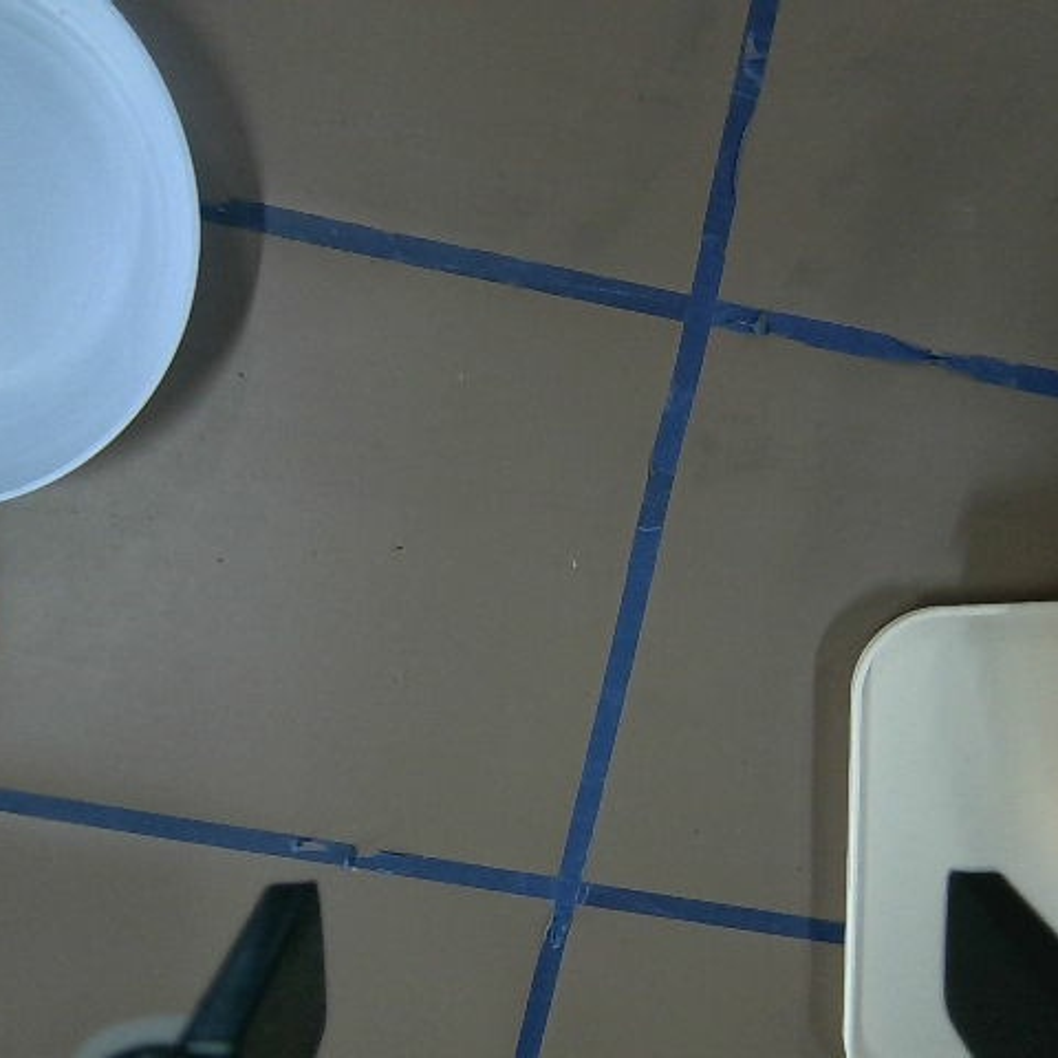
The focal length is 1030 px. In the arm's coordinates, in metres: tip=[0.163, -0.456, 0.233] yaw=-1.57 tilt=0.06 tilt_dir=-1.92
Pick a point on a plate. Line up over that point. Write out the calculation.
Plate: at (20, 232)
Going straight down, the gripper lands at: (551, 599)
Error right in the image: about -0.186 m
Error up in the image: about 0.140 m
Image right, in the arm's axes = (cos(yaw), sin(yaw)) = (cos(-1.57), sin(-1.57)) = (0.001, -1.000)
Image up, in the arm's axes = (-sin(yaw), cos(yaw)) = (1.000, 0.001)
Move = error right * image right + error up * image up = -0.186 * (0.001, -1.000) + 0.140 * (1.000, 0.001) = (0.140, 0.186) m
Target = tip + move = (0.163, -0.456) + (0.140, 0.186) = (0.303, -0.270) m
Distance to move = sqrt(0.140^2 + 0.186^2) = 0.233 m
Lined up before moving (within 0.02 m)? 0.233 >= 0.02, so no
